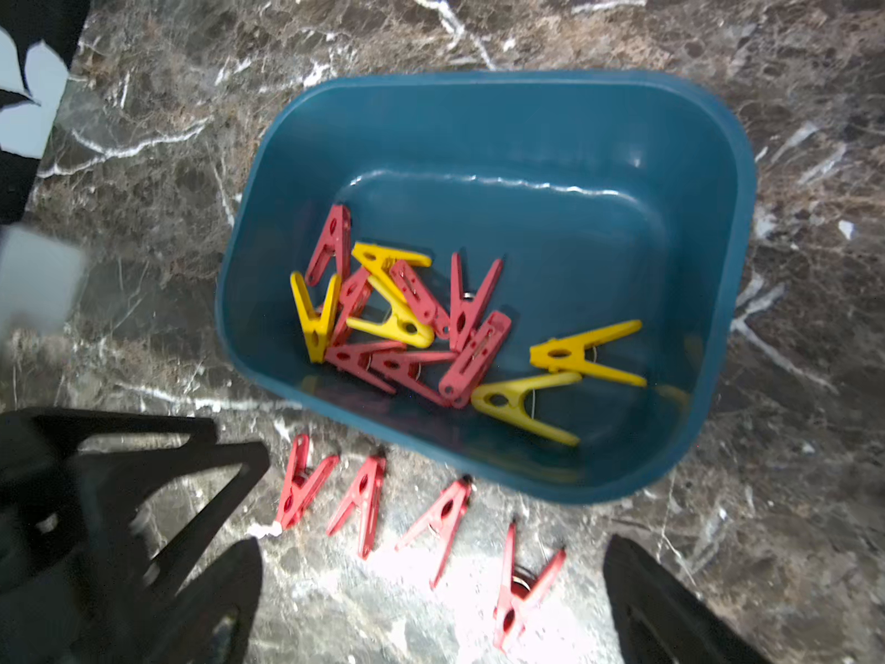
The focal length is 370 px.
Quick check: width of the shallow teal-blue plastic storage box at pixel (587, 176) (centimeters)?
Approximately 16.3 cm.
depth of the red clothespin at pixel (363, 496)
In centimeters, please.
Approximately 22.7 cm.
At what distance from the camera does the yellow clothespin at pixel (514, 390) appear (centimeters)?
Approximately 19.9 cm.
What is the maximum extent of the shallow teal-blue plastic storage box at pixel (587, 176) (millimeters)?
Approximately 245 mm.
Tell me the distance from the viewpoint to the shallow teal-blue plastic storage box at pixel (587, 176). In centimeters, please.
Approximately 20.8 cm.
